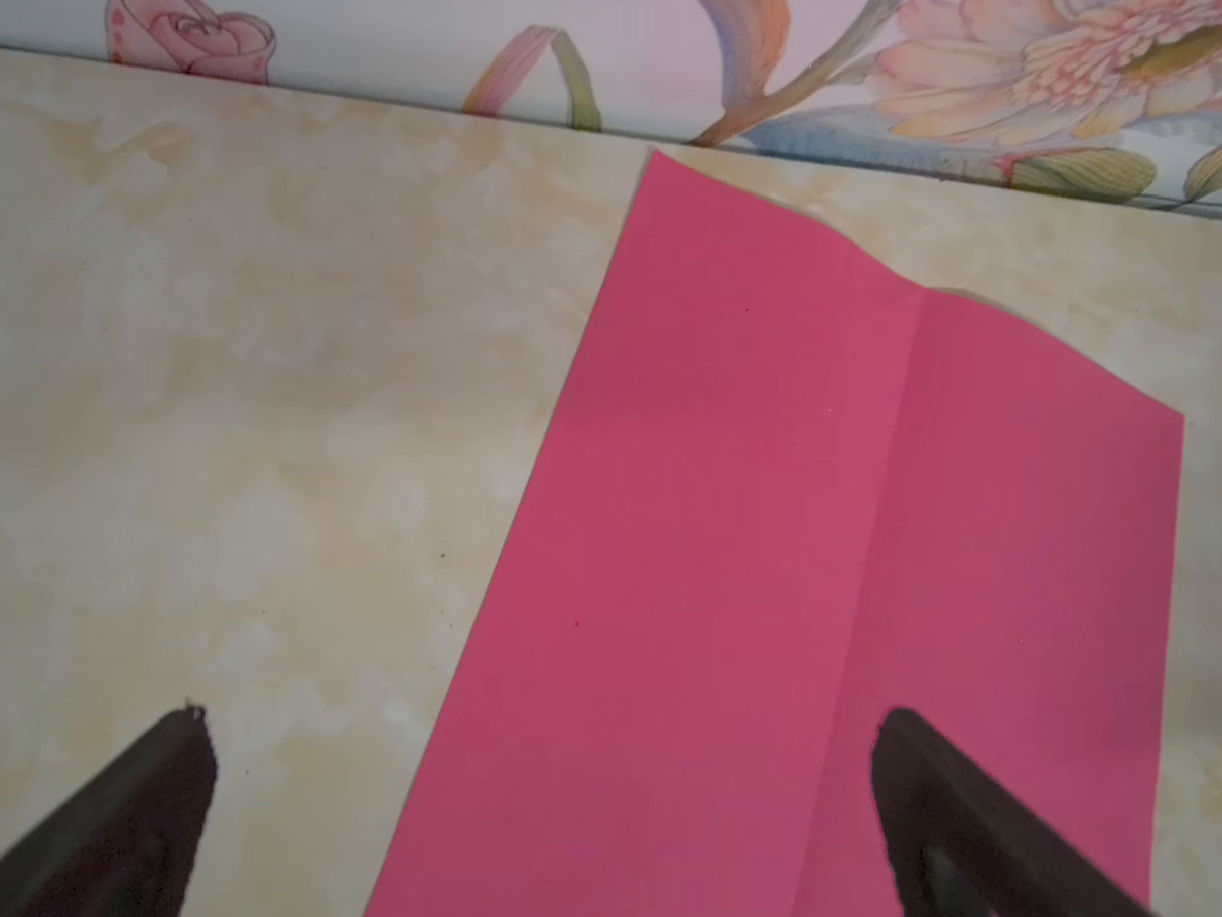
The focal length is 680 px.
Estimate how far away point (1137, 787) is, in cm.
20.1
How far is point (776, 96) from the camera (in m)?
0.212
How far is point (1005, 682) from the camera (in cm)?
20.2
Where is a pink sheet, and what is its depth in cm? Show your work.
Position in the image: (851, 500)
Endpoints: (496, 571), (1152, 819)
Size in pixels = sqrt((1152 - 496)^2 + (819 - 571)^2) = 701 px
True size ≈ 20.6 cm
Depth = focal length * true size / size in pixels = 680 * 20.6 / 701 = 20.0 cm
